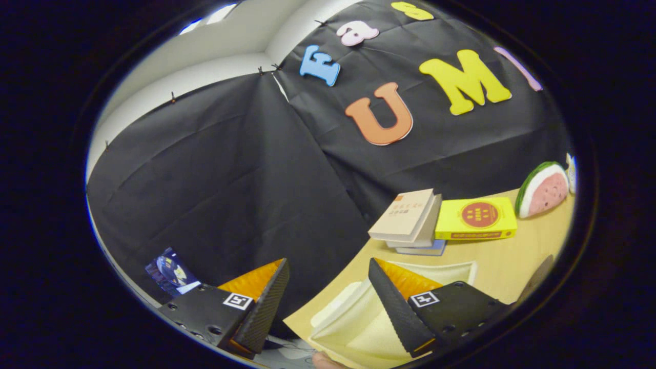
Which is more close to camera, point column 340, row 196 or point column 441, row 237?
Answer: point column 441, row 237
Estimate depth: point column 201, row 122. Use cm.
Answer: 68.3
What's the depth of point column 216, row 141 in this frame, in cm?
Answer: 74.3
